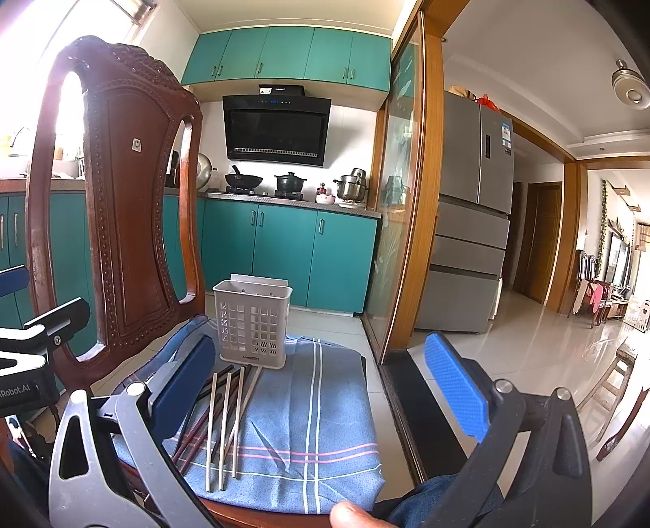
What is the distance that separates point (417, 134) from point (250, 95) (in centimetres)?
136.8

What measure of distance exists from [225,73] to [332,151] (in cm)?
122.2

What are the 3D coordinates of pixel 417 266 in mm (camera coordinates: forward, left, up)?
(1281, -520, -13)

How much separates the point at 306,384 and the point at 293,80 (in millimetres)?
2070

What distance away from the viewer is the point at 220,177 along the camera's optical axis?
2028 mm

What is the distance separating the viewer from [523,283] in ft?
11.183

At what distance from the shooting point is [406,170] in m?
1.272

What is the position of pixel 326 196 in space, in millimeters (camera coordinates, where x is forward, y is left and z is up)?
(1717, -32, 475)

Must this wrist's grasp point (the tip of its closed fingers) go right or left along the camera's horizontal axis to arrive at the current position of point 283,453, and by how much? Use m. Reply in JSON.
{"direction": "left", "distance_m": 0.051}

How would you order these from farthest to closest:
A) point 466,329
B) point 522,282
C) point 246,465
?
point 522,282
point 466,329
point 246,465

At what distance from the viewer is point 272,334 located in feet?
1.458

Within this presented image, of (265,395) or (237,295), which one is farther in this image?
(237,295)

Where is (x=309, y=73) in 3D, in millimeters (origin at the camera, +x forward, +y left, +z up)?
(1558, 95, 1504)

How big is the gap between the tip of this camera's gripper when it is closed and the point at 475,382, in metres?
0.081

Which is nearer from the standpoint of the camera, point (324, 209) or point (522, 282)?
point (324, 209)

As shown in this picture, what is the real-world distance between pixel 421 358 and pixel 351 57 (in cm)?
229.8

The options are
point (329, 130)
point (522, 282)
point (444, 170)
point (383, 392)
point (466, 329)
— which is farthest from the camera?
point (522, 282)

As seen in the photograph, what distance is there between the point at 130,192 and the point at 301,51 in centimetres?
202.1

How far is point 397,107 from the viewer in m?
1.493

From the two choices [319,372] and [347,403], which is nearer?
[347,403]

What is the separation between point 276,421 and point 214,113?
2.574 meters

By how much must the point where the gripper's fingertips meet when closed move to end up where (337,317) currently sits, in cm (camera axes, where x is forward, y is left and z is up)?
(170.4, -11.8, -36.2)

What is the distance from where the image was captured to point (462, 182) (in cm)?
149.5

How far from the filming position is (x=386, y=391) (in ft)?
3.388

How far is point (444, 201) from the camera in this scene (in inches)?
60.58

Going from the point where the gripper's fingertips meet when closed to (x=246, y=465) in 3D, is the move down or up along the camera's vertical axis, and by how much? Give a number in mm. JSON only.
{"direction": "down", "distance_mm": 218}

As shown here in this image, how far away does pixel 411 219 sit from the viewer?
1.109m
